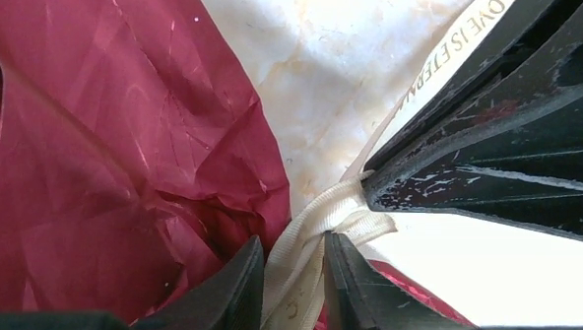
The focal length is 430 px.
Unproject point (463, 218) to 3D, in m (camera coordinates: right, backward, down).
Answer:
(0.098, -0.239, 0.030)

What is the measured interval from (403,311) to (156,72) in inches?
4.63

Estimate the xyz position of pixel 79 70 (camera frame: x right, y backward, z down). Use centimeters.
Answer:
(-6.5, -13.3, -2.9)

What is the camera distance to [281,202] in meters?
0.159

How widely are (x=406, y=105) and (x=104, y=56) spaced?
5.80 inches

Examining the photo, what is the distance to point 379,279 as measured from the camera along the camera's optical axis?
0.100m

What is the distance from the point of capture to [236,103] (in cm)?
16.1

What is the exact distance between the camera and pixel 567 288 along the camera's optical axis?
25.5cm

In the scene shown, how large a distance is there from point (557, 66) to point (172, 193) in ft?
0.408

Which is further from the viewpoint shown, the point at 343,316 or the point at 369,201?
the point at 369,201

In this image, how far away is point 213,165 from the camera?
0.530 feet

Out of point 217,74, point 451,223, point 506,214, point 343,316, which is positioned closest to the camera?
point 343,316

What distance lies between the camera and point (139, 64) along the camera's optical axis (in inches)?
5.85

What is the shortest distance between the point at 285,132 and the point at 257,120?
53mm

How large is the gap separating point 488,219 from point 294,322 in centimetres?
7.1

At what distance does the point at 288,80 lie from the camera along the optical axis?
215 mm

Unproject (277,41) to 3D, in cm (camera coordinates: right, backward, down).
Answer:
(-0.7, -21.4, -6.1)

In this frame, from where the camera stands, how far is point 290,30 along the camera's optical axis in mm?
216

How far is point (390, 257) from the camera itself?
228 mm

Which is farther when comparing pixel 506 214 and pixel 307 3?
pixel 307 3

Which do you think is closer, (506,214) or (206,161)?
(506,214)

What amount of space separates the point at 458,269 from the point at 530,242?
51 mm

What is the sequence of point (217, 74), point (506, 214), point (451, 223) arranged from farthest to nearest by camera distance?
point (451, 223), point (217, 74), point (506, 214)
